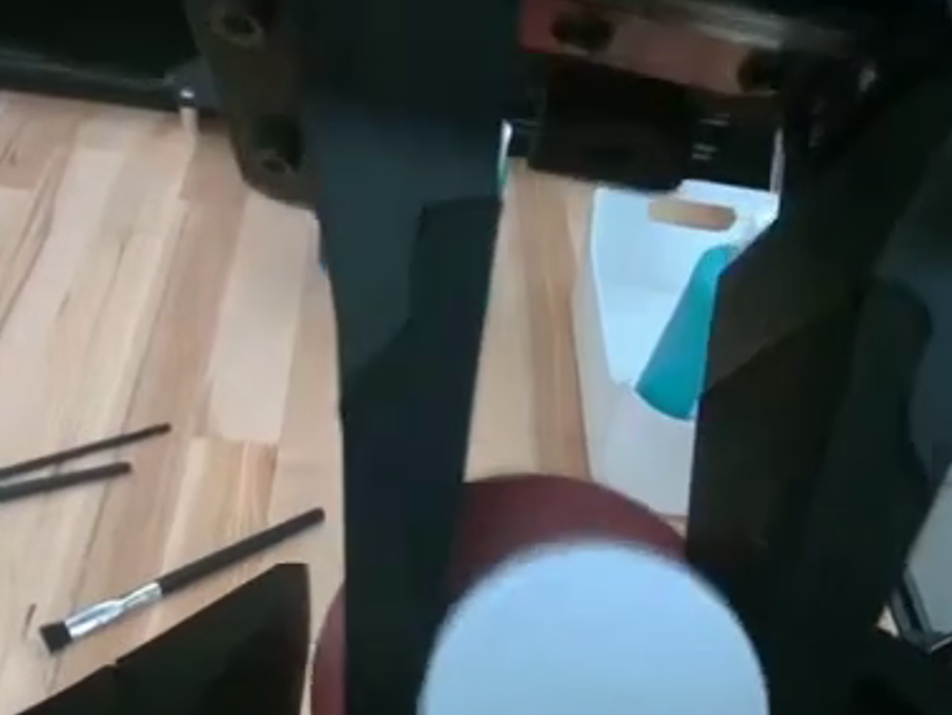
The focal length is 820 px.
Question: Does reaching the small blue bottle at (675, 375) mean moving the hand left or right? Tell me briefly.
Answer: Hmm, right.

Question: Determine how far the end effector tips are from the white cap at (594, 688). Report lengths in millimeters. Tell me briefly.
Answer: 47 mm from the fingertips.

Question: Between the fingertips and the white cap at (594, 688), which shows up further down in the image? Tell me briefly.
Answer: In the image, the white cap at (594, 688) appears further down.

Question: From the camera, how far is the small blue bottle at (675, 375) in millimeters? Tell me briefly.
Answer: 360 mm.

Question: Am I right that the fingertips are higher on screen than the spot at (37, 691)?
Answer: Yes.

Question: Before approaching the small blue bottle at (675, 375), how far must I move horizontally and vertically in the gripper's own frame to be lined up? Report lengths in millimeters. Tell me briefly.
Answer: Shift 87 mm right and 32 mm down.

